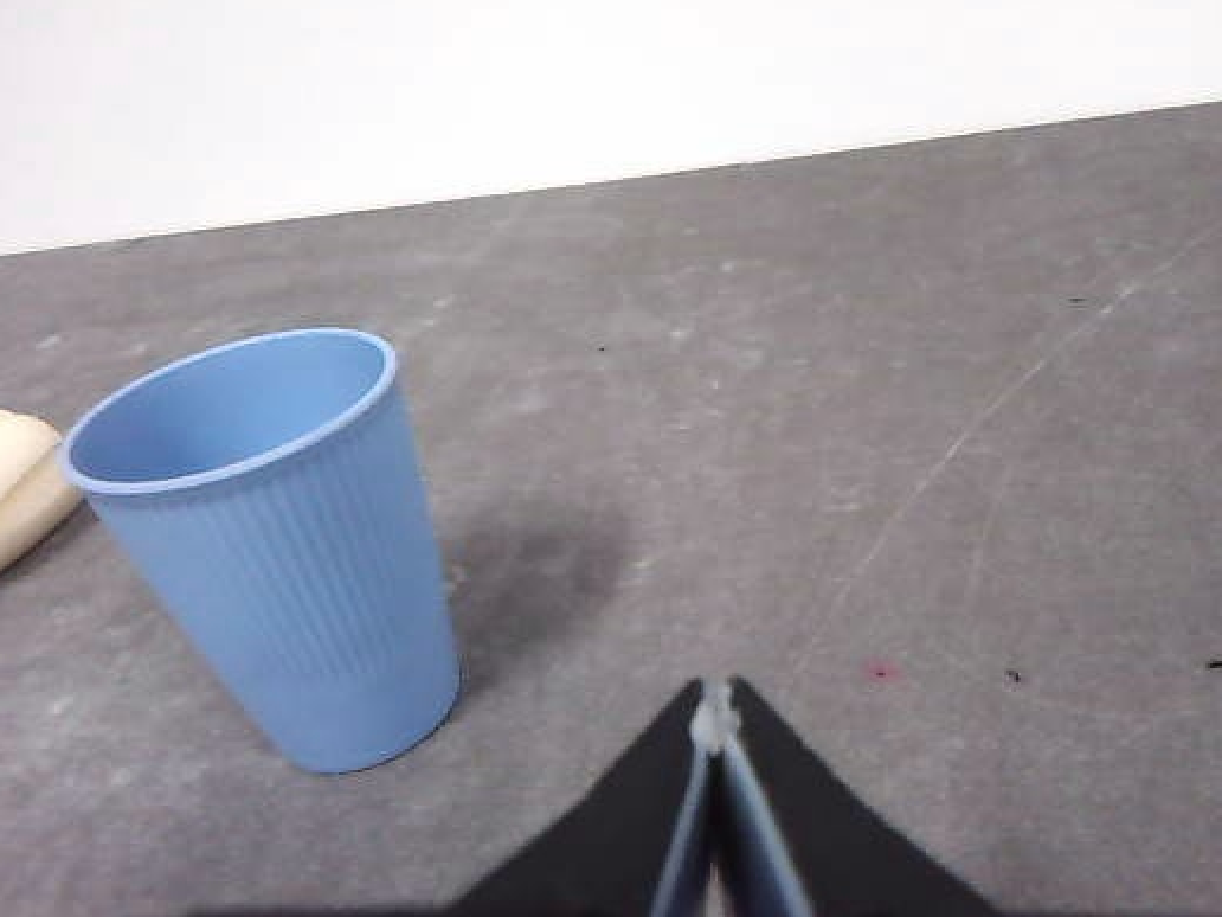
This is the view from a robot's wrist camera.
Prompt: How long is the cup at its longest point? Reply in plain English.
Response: Estimated 4.8 inches.

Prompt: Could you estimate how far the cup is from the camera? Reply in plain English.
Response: I'd say 9.5 inches.

